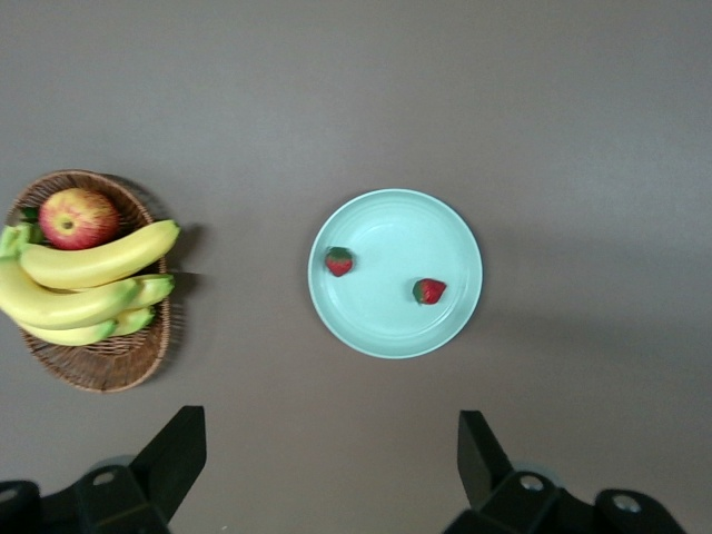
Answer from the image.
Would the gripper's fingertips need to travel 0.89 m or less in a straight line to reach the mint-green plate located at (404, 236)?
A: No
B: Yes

B

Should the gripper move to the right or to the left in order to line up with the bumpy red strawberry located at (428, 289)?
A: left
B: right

B

